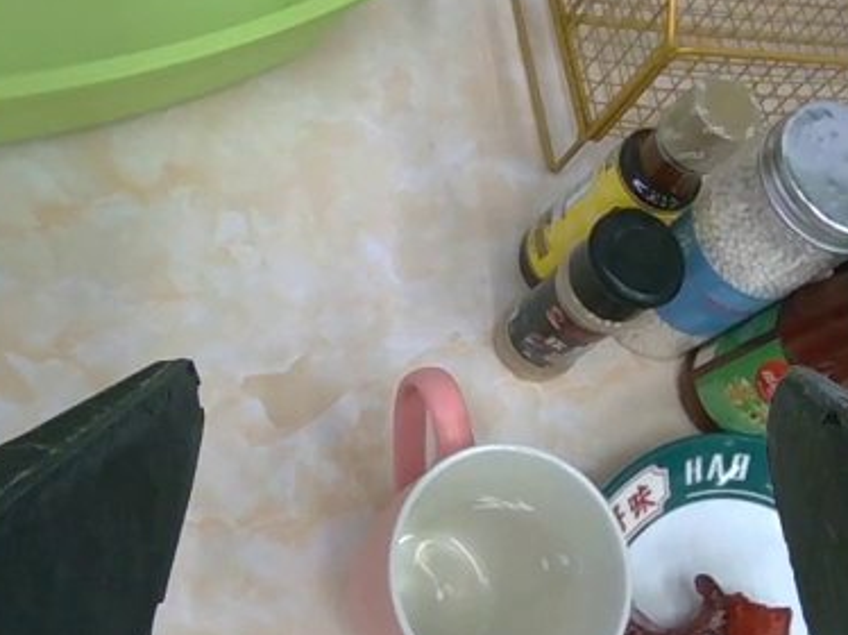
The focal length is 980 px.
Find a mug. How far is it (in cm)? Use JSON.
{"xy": [488, 572], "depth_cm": 38.8}
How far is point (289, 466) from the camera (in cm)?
40.0
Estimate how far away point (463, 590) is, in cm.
40.0
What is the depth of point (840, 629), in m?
0.118
